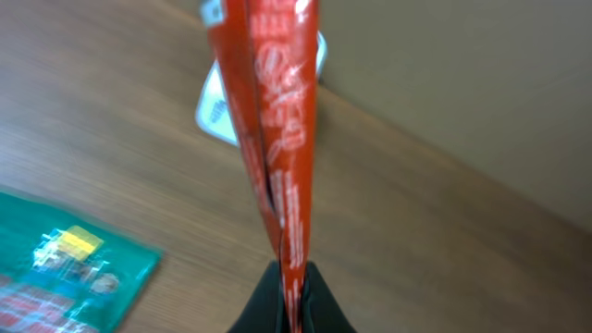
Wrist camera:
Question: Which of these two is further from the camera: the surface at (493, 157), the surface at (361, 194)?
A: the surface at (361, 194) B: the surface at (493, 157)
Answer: B: the surface at (493, 157)

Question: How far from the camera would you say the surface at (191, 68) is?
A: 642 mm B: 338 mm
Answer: B: 338 mm

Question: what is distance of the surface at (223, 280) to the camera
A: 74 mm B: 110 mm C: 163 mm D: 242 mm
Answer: D: 242 mm

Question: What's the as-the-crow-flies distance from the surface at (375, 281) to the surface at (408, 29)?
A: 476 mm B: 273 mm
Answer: B: 273 mm

